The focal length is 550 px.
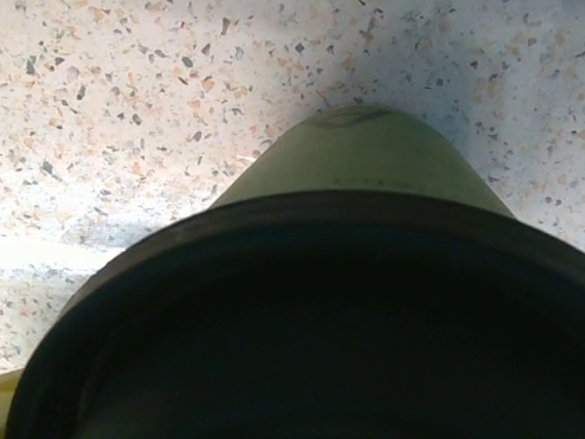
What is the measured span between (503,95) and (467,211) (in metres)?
0.115

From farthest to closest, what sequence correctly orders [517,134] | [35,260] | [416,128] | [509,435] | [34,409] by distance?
[35,260], [517,134], [416,128], [34,409], [509,435]

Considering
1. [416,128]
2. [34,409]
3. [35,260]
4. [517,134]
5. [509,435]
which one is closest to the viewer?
[509,435]

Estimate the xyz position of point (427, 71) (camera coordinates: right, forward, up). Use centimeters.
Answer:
(3.8, 15.0, 4.2)

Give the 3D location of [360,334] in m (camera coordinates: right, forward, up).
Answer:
(0.006, 0.051, -0.011)

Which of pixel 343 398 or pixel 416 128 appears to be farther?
pixel 416 128

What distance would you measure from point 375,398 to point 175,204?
140 millimetres

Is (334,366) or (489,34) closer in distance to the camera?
(334,366)

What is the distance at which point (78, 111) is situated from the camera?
169 millimetres

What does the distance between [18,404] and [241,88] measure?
0.112 m

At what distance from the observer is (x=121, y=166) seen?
0.175 metres

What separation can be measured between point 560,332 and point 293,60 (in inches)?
4.61

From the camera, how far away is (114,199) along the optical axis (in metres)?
0.180

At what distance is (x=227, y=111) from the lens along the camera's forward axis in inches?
6.42

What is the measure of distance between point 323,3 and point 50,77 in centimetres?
8.4

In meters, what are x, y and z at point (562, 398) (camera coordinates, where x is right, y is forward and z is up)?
(0.026, 0.051, -0.017)

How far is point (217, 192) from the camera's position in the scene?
174 millimetres

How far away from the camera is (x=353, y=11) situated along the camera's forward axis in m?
0.146

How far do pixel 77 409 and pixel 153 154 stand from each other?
0.111m

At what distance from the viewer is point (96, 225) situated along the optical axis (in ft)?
0.608

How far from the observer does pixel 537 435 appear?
47mm

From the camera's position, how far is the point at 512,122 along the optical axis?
153mm

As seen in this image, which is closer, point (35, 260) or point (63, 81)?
point (63, 81)
